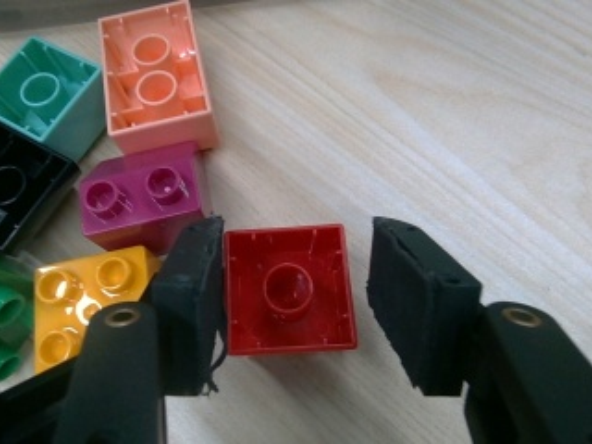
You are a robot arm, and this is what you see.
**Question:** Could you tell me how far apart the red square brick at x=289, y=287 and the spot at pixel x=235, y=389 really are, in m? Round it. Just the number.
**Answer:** 0.04

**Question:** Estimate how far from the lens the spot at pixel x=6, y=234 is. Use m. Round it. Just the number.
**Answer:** 0.11

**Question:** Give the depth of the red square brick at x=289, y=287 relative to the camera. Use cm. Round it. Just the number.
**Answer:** 10

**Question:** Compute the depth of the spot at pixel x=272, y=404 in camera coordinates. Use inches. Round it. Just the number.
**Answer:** 4

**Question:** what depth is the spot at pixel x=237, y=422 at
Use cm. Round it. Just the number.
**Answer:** 11

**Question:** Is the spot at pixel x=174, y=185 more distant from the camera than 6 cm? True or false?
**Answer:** True

